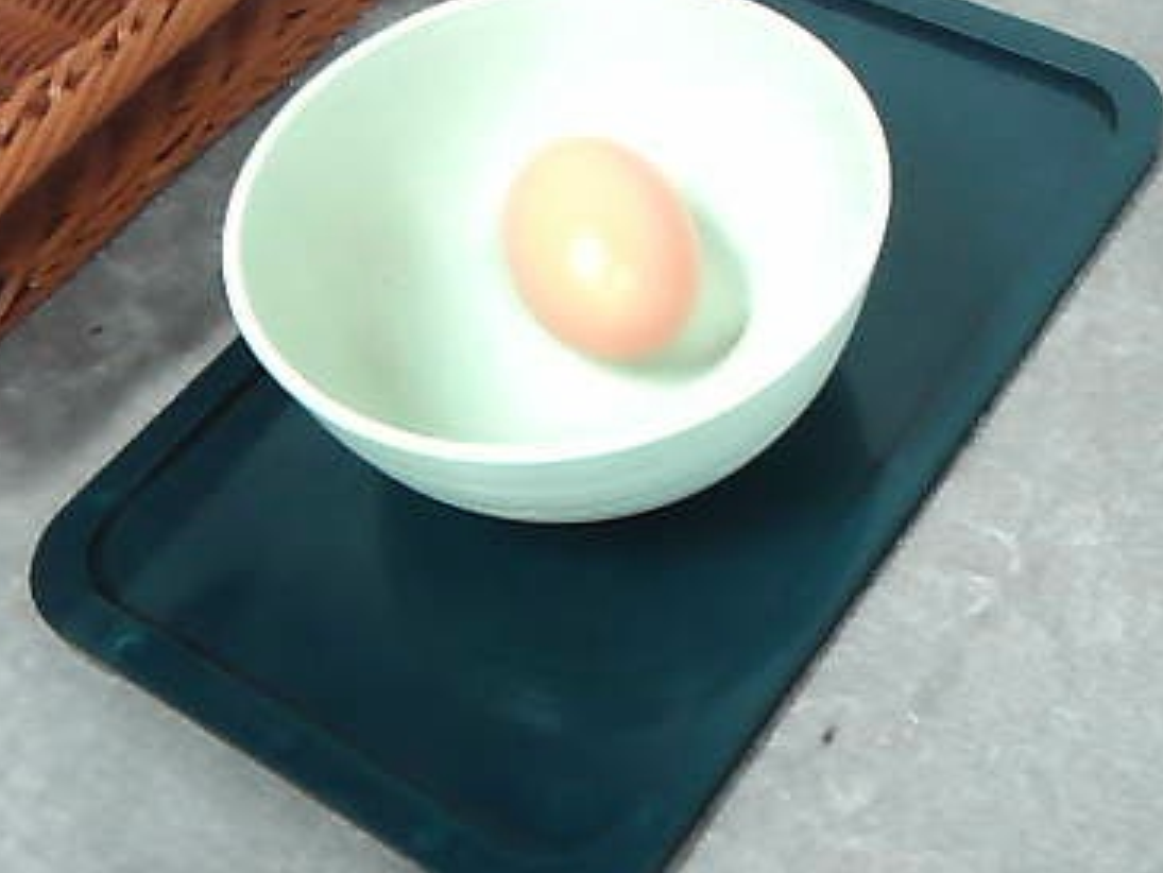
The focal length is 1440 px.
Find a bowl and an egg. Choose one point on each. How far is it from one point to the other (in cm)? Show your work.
Bowl: pixel (371, 288), depth ≈ 31.7 cm
Egg: pixel (597, 230), depth ≈ 31.1 cm
Gap in the image plane ≈ 5.1 cm
Depth gap = 31.7 − 31.1 = 0.6 cm
Distance = √(gap in the image plane² + depth gap²) = √(5.1² + 0.6²) = 5.1 cm
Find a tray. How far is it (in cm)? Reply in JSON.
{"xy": [527, 702], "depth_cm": 30.1}
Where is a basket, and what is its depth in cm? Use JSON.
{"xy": [116, 39], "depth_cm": 32.4}
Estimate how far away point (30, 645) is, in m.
0.321
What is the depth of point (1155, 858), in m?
0.279
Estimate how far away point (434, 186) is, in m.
0.329
